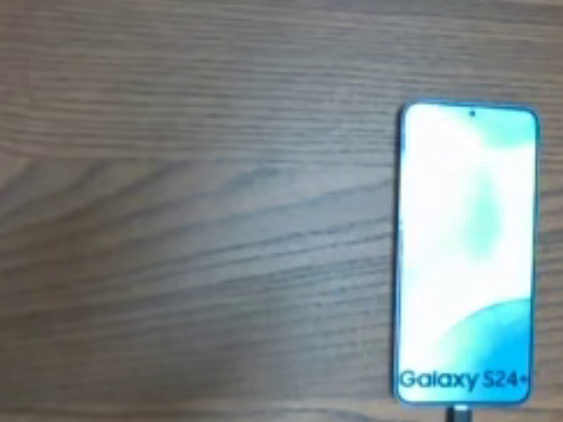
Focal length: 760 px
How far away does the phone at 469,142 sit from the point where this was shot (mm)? Roughly 394 mm from the viewpoint.
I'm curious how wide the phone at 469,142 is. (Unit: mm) Approximately 74 mm.
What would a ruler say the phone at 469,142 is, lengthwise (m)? Around 0.155 m long.
